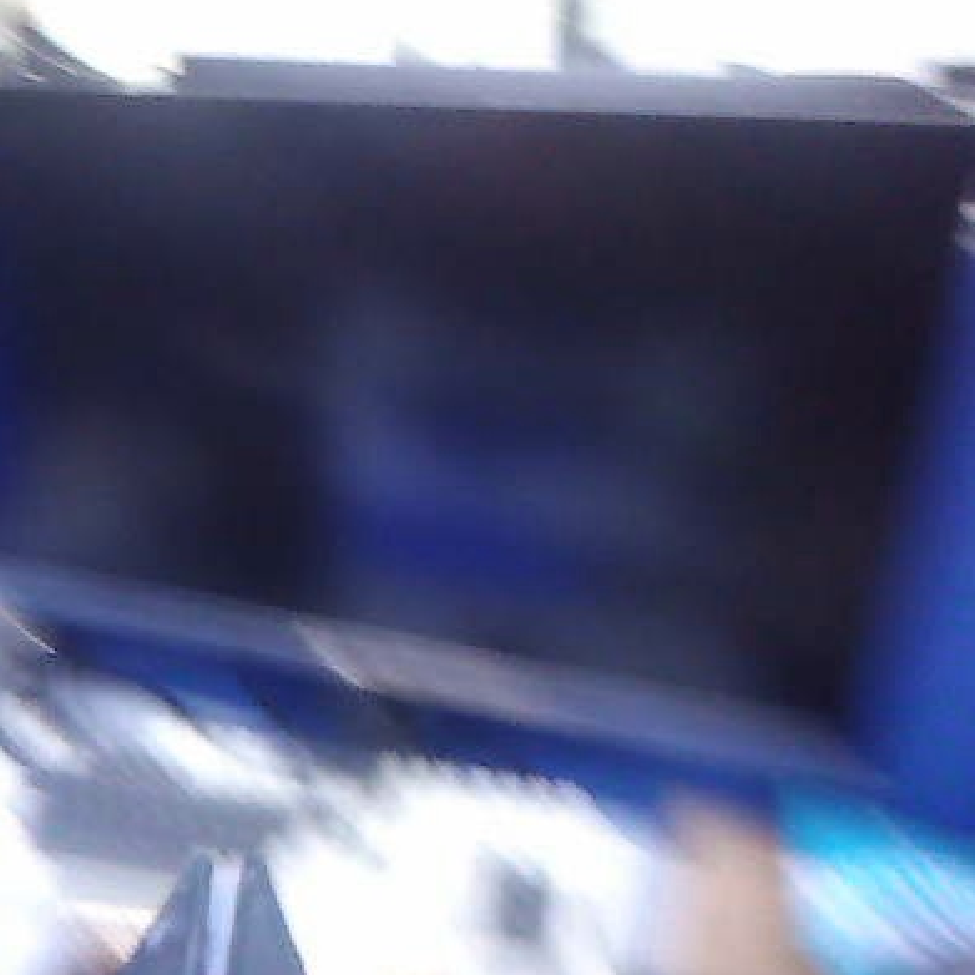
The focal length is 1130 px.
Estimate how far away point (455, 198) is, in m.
0.611
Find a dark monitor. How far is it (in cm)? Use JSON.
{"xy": [552, 387], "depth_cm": 63.0}
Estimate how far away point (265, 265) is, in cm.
65.8
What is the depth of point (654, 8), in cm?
220.6
